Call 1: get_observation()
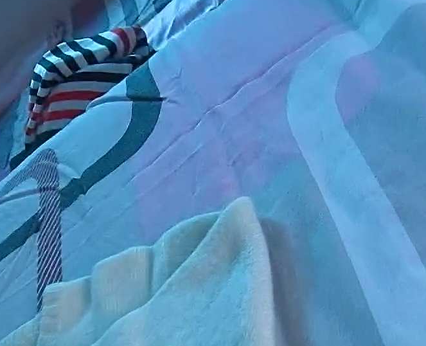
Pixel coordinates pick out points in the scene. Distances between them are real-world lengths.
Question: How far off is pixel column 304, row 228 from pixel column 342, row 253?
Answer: Approx. 23 mm

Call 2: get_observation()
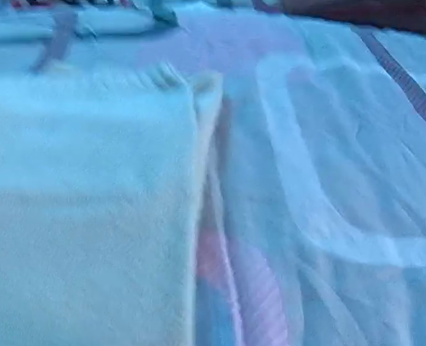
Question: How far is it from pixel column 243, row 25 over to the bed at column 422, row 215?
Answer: Approx. 298 mm

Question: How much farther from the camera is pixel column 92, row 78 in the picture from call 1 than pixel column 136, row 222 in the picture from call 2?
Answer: 566 mm

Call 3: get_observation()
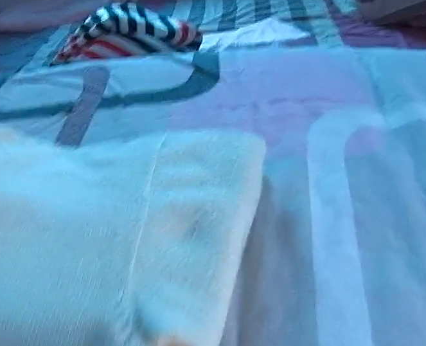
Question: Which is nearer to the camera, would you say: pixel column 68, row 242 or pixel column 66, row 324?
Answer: Pixel column 66, row 324

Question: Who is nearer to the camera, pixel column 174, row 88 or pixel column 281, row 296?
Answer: Pixel column 281, row 296

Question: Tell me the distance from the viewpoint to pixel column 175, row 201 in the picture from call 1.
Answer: Approx. 262 mm

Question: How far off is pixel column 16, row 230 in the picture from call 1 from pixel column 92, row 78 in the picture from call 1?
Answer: Approx. 500 mm

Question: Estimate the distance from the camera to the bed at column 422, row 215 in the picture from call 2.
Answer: Approx. 281 mm

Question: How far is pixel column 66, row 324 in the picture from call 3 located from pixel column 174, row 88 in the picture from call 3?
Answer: Approx. 279 mm

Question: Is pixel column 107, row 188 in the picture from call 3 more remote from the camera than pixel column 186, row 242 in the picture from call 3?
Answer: Yes

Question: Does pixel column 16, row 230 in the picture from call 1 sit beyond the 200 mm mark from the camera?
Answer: Yes

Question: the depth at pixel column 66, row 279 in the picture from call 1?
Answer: Approx. 285 mm

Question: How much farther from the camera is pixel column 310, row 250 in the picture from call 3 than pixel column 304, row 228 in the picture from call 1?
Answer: 44 mm

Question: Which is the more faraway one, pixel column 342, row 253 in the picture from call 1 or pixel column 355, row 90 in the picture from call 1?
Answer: Pixel column 355, row 90 in the picture from call 1

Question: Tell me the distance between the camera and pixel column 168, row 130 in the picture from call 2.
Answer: Approx. 320 mm

